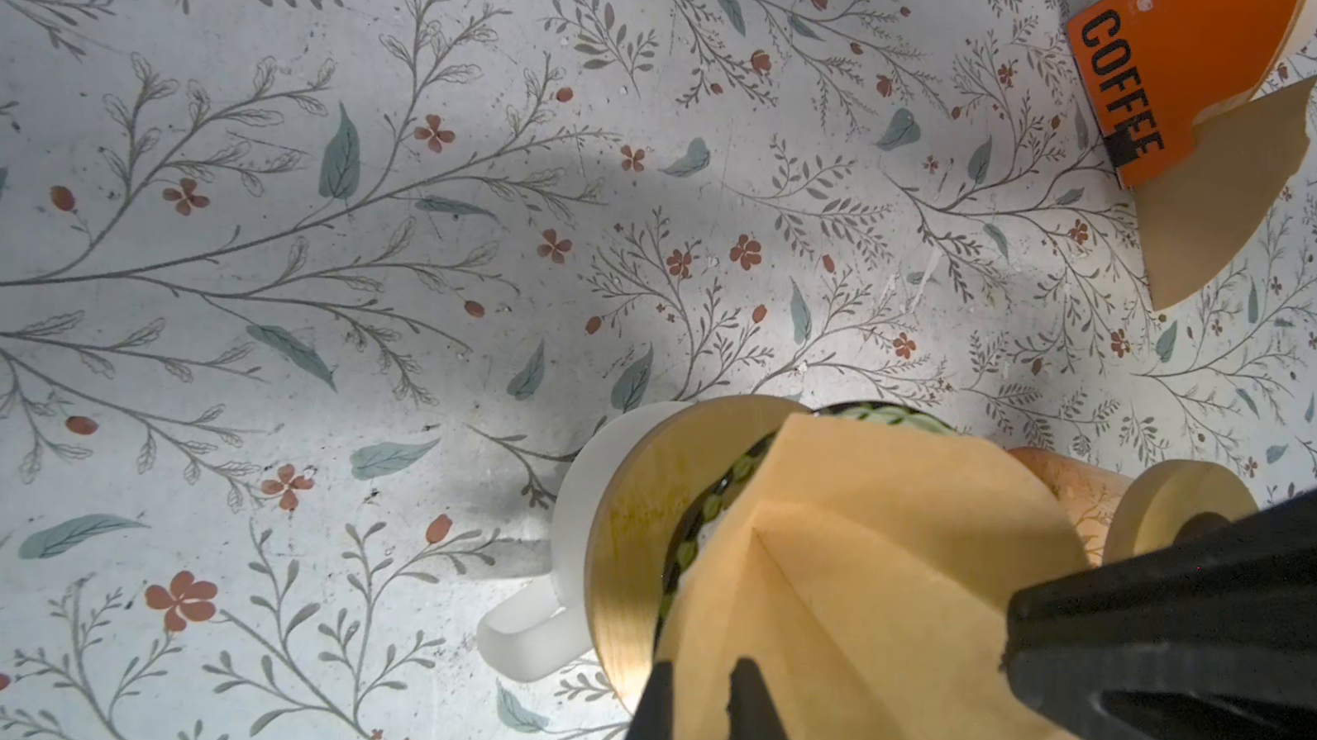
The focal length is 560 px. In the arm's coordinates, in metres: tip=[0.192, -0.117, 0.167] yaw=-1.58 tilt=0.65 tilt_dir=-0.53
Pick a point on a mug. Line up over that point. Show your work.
Mug: at (532, 632)
Where the gripper would land: (619, 601)
Offset right in the picture ≈ -0.019 m
Offset up in the picture ≈ -0.016 m
Picture right, in the arm's axes = (cos(yaw), sin(yaw)) = (cos(-1.58), sin(-1.58)) = (-0.009, -1.000)
Picture up, in the arm's axes = (-sin(yaw), cos(yaw)) = (1.000, -0.009)
Move = offset right × picture right + offset up × picture up = -0.019 × (-0.009, -1.000) + (-0.016) × (1.000, -0.009) = (-0.016, 0.019) m
Goal = tip + move = (0.192, -0.117) + (-0.016, 0.019) = (0.176, -0.098) m
Distance to move = √((-0.016)² + 0.019²) = 0.025 m
Lined up to begin with (within 0.02 m)? 0.025 ≥ 0.02, so no
